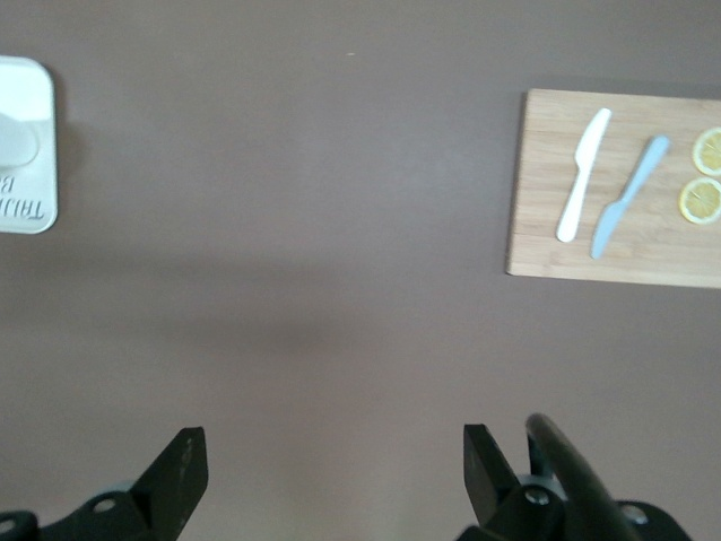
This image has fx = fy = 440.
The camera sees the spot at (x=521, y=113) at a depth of 21.9 inches.
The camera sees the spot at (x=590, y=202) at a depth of 22.0 inches.
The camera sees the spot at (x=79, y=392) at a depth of 24.4 inches.
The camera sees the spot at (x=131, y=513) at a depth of 4.0 inches.
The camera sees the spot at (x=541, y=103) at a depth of 21.4 inches.
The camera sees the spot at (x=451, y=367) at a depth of 23.8 inches.
